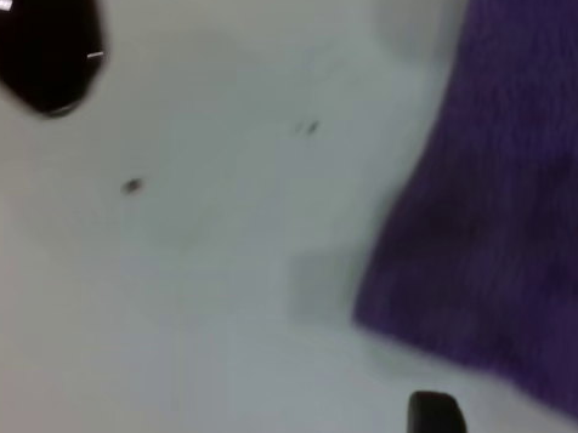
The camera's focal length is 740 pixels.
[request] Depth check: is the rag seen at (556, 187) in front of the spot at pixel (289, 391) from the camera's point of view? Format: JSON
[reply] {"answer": true}
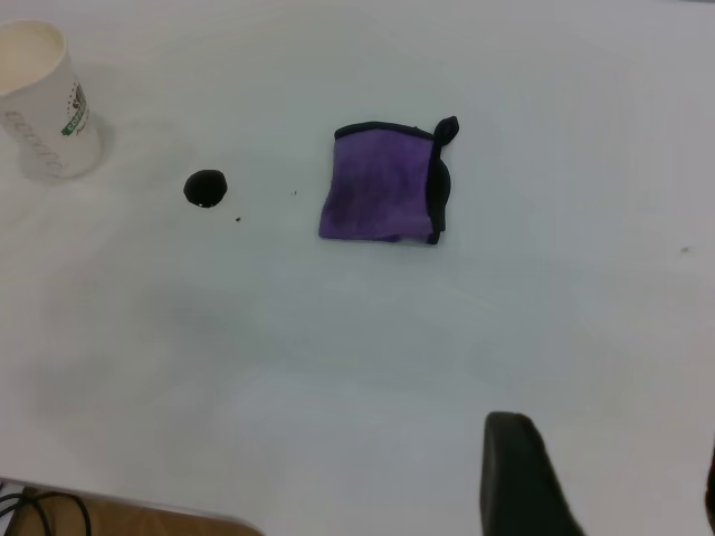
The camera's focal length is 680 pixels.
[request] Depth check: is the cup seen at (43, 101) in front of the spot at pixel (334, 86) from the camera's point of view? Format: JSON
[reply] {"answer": true}
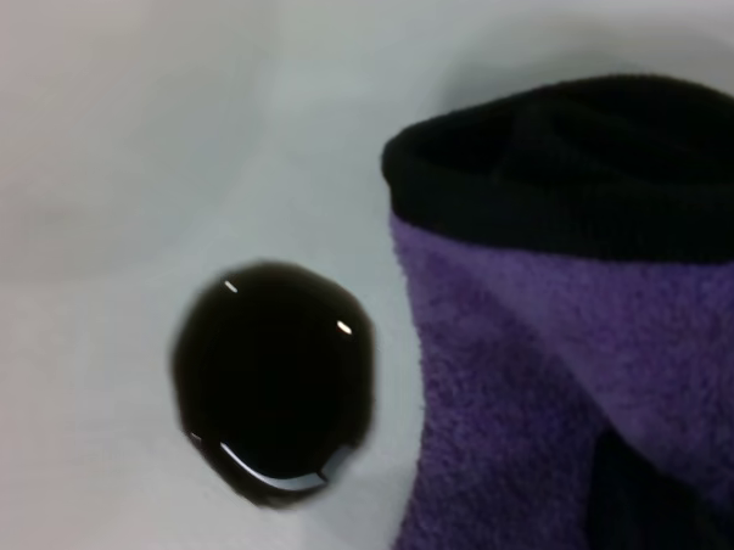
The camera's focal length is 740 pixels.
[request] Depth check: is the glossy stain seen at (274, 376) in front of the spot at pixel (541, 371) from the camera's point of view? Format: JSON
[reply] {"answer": false}
